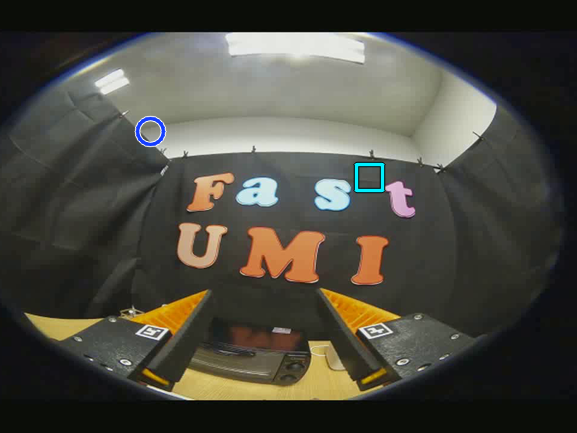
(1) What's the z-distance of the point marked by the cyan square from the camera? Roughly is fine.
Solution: 960 millimeters
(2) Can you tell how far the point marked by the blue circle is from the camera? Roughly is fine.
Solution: 1965 millimeters
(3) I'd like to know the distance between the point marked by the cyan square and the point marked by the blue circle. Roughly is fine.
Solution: 2737 millimeters
